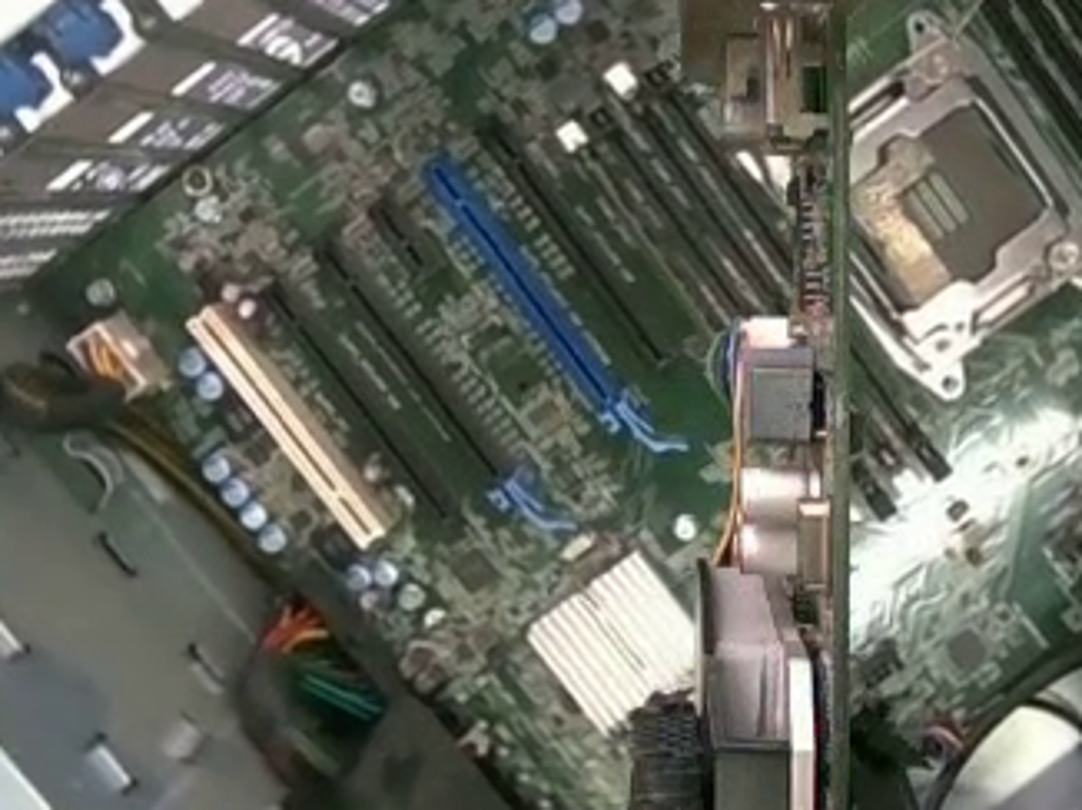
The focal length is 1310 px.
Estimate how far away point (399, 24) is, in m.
0.39
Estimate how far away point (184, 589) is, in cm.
36.8
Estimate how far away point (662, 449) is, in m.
0.40
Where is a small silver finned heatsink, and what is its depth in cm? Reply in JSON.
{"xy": [612, 635], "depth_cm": 40.8}
